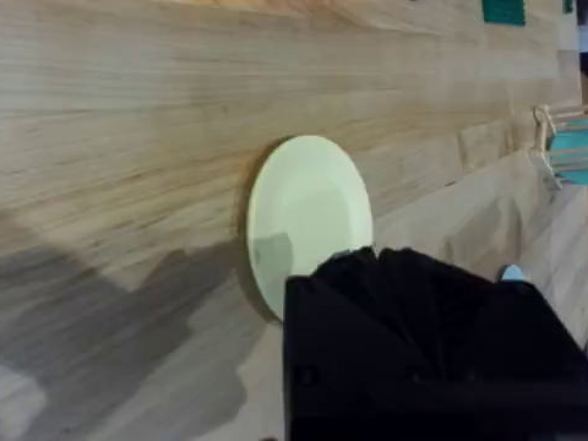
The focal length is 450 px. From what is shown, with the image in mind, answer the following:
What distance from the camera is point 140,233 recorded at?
18.6 centimetres

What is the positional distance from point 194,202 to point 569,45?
93.2 centimetres

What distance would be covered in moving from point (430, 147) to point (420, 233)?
0.261ft

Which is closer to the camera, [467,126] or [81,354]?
[81,354]

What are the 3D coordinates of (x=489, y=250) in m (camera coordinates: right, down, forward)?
(0.220, 0.034, 0.514)

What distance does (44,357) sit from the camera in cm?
15.6

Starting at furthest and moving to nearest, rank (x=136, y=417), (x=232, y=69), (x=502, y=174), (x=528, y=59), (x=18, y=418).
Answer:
(x=528, y=59) > (x=502, y=174) > (x=232, y=69) > (x=136, y=417) > (x=18, y=418)

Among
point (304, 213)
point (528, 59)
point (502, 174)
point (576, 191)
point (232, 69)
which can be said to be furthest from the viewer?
point (576, 191)

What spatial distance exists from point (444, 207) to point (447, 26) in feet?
0.581

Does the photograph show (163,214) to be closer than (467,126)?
Yes

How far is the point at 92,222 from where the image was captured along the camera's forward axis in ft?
0.561

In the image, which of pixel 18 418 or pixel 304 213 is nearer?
pixel 18 418

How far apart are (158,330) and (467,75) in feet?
1.387

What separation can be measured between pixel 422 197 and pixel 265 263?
0.198 metres

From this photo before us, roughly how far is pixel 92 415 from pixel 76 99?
12.2cm

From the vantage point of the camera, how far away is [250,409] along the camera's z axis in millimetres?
229

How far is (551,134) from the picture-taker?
701 mm

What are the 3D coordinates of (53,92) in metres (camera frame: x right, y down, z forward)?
(-0.089, -0.047, 0.162)

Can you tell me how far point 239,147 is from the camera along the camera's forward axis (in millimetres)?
231

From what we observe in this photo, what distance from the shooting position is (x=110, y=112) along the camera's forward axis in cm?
17.8

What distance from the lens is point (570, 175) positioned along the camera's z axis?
682 millimetres

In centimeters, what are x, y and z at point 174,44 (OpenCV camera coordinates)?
(-5.5, -8.1, 20.3)

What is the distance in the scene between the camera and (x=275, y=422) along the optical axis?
0.243 meters
